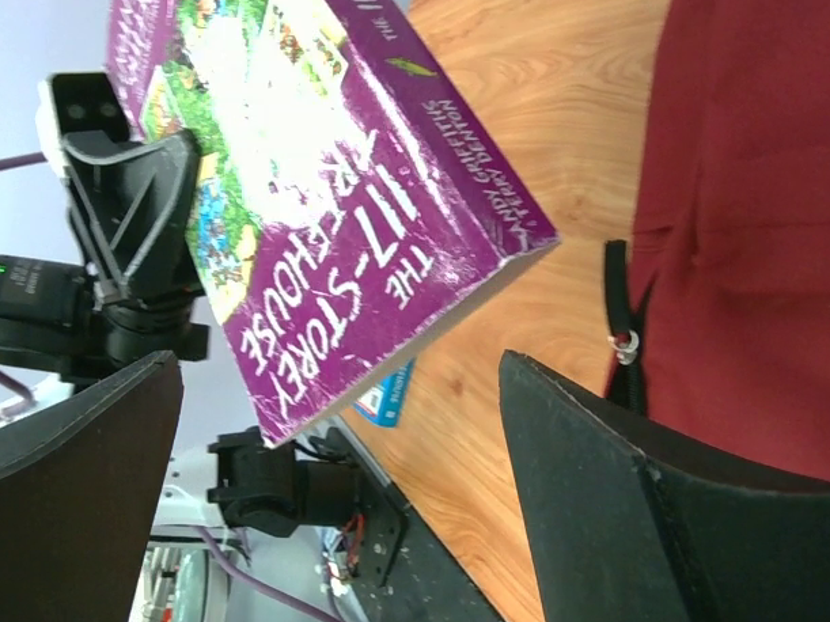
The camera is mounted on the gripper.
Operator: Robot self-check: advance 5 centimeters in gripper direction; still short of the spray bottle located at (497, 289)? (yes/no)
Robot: not visible
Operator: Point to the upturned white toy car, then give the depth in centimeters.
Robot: no upturned white toy car in this image
